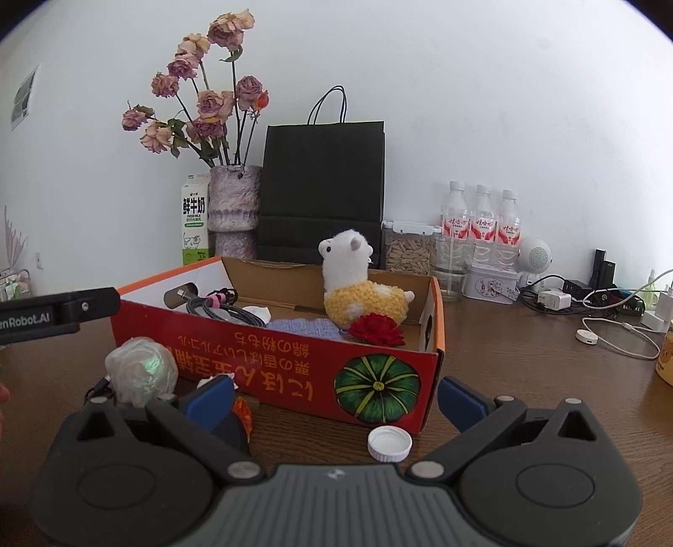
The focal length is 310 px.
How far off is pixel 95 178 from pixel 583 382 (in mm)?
1401

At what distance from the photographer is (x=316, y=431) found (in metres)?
0.218

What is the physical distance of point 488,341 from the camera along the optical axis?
1.251 feet

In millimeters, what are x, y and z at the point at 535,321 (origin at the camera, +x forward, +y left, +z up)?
(456, -339, -29)

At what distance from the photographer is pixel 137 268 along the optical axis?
0.877m

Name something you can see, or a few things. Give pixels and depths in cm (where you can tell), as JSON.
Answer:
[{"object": "red flower", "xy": [377, 330], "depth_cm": 33.2}, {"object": "bluish cloth", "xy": [303, 326]}, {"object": "plush alpaca", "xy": [362, 286], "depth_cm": 38.0}, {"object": "white bottle cap", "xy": [389, 443], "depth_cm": 19.6}, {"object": "braided cable", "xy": [223, 312]}, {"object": "crumpled pale wad", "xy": [141, 373], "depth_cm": 19.8}]

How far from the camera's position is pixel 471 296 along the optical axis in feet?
1.857

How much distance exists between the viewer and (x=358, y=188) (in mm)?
571

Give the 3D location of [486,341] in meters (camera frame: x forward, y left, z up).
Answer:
(0.381, -0.198, -0.050)

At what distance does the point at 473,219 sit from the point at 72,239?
1.414 meters

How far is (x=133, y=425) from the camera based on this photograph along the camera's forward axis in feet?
0.237

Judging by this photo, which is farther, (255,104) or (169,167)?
(169,167)

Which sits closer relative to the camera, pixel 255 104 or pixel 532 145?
pixel 255 104

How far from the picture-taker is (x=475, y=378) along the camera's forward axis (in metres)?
0.293

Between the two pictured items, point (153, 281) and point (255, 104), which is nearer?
point (153, 281)

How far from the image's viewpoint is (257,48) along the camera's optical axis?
60.6 centimetres

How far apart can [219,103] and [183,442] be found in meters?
0.620

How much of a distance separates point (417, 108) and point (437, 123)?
0.190ft
